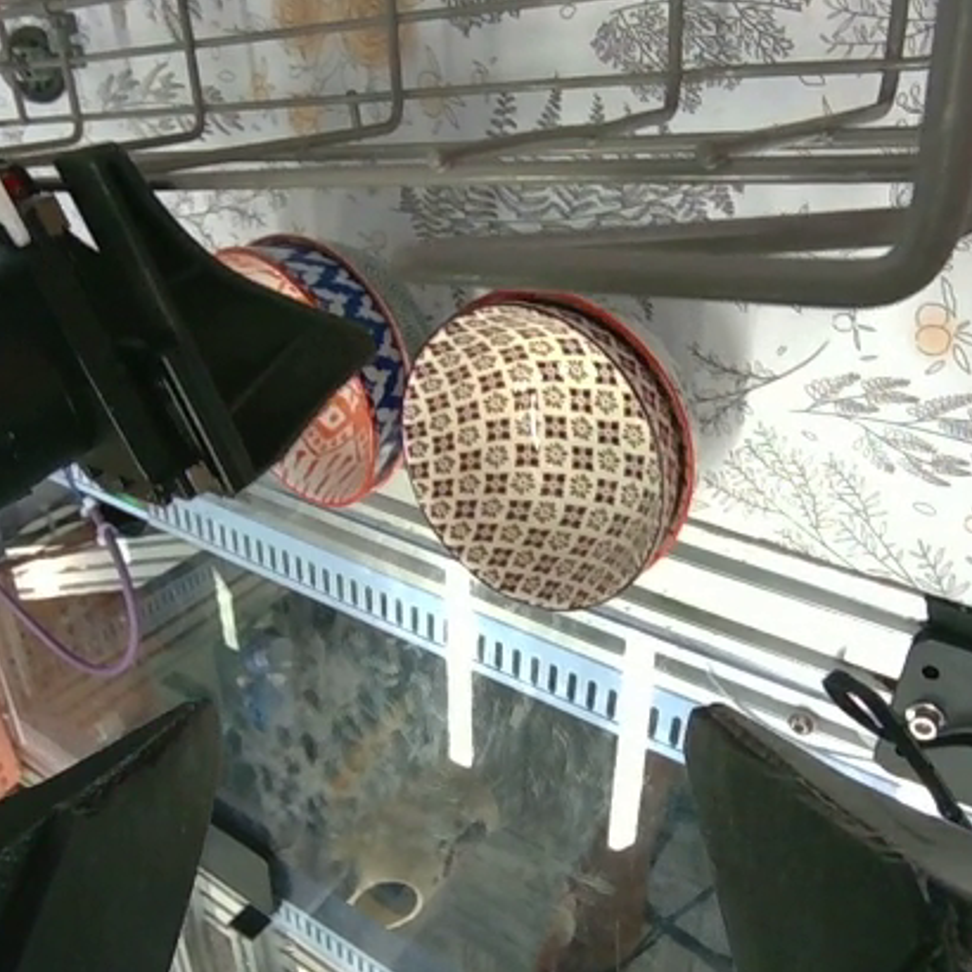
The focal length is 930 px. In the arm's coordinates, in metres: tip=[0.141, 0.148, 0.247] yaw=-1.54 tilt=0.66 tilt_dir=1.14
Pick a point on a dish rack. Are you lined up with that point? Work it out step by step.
Dish rack: pixel (707, 81)
Going straight down, the gripper lands at: (856, 261)
Gap right in the picture ≈ -0.062 m
Gap up in the picture ≈ 0.051 m
Picture right, in the arm's axes = (cos(yaw), sin(yaw)) = (cos(-1.54), sin(-1.54)) = (0.031, -1.000)
Picture up, in the arm's axes = (-sin(yaw), cos(yaw)) = (1.000, 0.031)
Move = gap right * picture right + gap up * picture up = -0.062 * (0.031, -1.000) + 0.051 * (1.000, 0.031) = (0.049, 0.064) m
New position = tip + move = (0.141, 0.148) + (0.049, 0.064) = (0.190, 0.212) m
Length of the move = sqrt(0.049^2 + 0.064^2) = 0.081 m
Lined up (within 0.02 m)? 0.081 >= 0.02, so no
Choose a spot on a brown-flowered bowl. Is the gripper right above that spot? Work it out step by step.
Brown-flowered bowl: pixel (544, 449)
Going straight down, the gripper lands at: (856, 261)
Gap right in the picture ≈ -0.071 m
Gap up in the picture ≈ -0.058 m
Picture right, in the arm's axes = (cos(yaw), sin(yaw)) = (cos(-1.54), sin(-1.54)) = (0.031, -1.000)
Picture up, in the arm's axes = (-sin(yaw), cos(yaw)) = (1.000, 0.031)
Move = gap right * picture right + gap up * picture up = -0.071 * (0.031, -1.000) + (-0.058) * (1.000, 0.031) = (-0.060, 0.069) m
New position = tip + move = (0.141, 0.148) + (-0.060, 0.069) = (0.081, 0.217) m
Length of the move = sqrt((-0.060)^2 + 0.069^2) = 0.091 m
Lined up (within 0.02 m)? 0.091 >= 0.02, so no
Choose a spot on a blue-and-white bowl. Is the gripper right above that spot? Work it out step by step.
Blue-and-white bowl: pixel (337, 273)
Going straight down, the gripper lands at: (856, 261)
Gap right in the picture ≈ -0.177 m
Gap up in the picture ≈ -0.020 m
Picture right, in the arm's axes = (cos(yaw), sin(yaw)) = (cos(-1.54), sin(-1.54)) = (0.031, -1.000)
Picture up, in the arm's axes = (-sin(yaw), cos(yaw)) = (1.000, 0.031)
Move = gap right * picture right + gap up * picture up = -0.177 * (0.031, -1.000) + (-0.020) * (1.000, 0.031) = (-0.025, 0.176) m
New position = tip + move = (0.141, 0.148) + (-0.025, 0.176) = (0.116, 0.324) m
Length of the move = sqrt((-0.025)^2 + 0.176^2) = 0.178 m
Lined up (within 0.02 m)? 0.178 >= 0.02, so no
